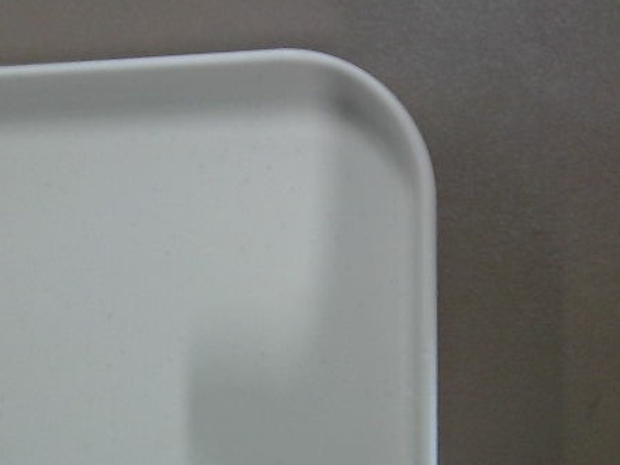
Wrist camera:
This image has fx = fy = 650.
Query: Point [272, 396] closer than 24cm to the lens? Write 1 for yes and 0 for no.
Result: 1
Query: For the log: distance between point [228, 73] and point [272, 396]? Give it in centimeters. Roughly is fine. Digits only.
Result: 8
Query: Depth estimate for point [312, 35], please. Give it in centimeters. Roughly is fine. Digits only.
Result: 16
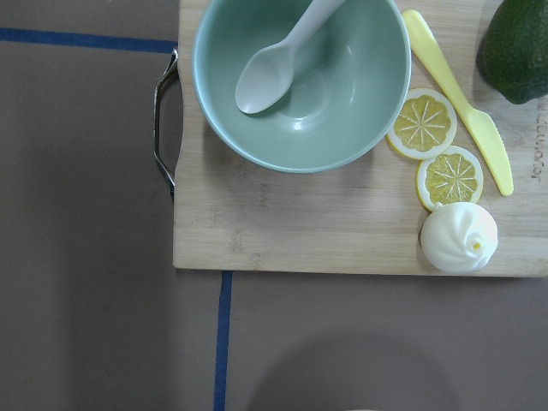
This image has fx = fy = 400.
Query: Point [99, 258] closer than 20cm to the lens? Write 1 for yes and 0 for no.
Result: 0
Query: For the log: distance between point [528, 181] and point [99, 258]? Give it in centimeters. Roughly is fine. Digits only.
Result: 37
Query: Depth estimate for point [413, 19], please. Give it in centimeters. Roughly is fine. Digits only.
Result: 32
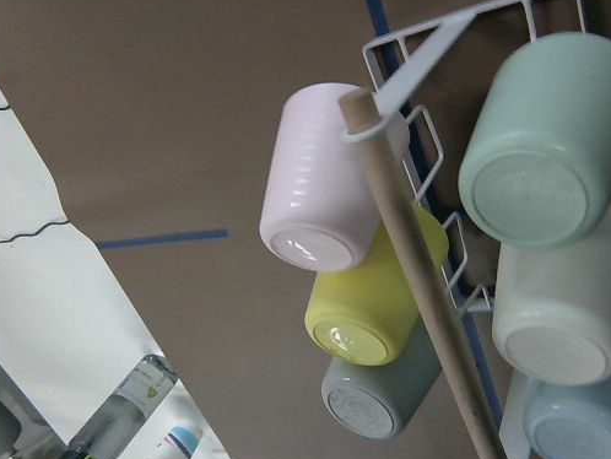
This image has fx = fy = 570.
Query: Point [537, 433] closer than 20cm to the lens? Write 1 for yes and 0 for no.
Result: 0
Query: For the log: distance between point [25, 316] and point [573, 30]? Give it in centimeters. Roughly is fine. Digits only.
Result: 106
Query: Depth estimate for point [599, 156], please. Give it in centimeters. Roughly is fine. Digits only.
Result: 21
